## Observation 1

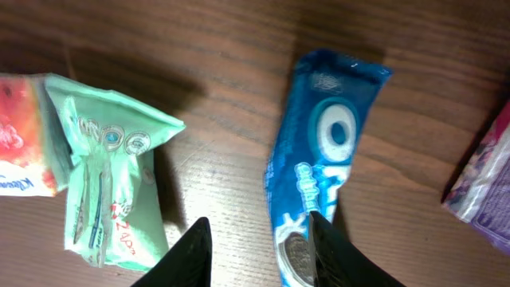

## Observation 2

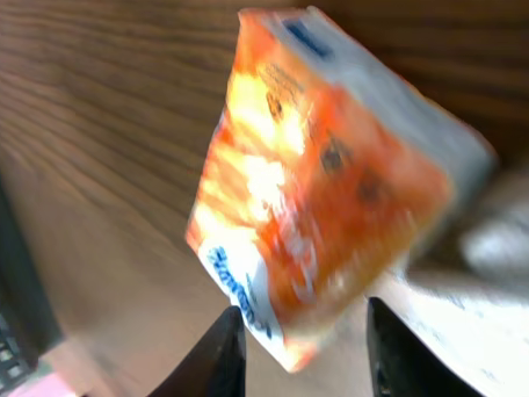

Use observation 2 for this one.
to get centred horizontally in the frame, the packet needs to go left.
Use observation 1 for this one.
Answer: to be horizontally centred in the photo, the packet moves left.
